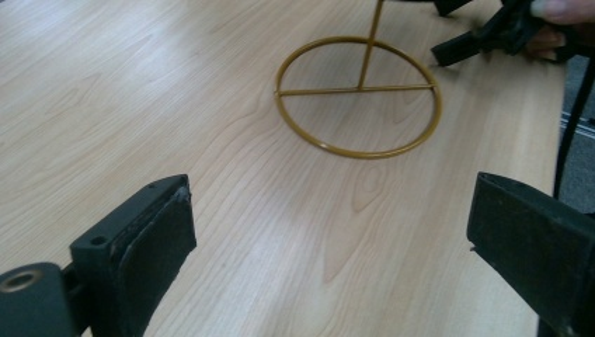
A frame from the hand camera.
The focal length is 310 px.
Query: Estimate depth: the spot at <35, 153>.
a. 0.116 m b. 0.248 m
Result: b.
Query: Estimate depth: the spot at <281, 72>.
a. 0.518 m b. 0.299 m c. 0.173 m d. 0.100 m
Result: b.
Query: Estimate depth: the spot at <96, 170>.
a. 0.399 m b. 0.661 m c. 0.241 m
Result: c.
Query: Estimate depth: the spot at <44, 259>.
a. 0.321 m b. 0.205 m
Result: b.
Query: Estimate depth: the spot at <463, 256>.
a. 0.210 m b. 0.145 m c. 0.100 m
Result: a.
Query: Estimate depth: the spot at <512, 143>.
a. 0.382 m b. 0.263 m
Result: b.
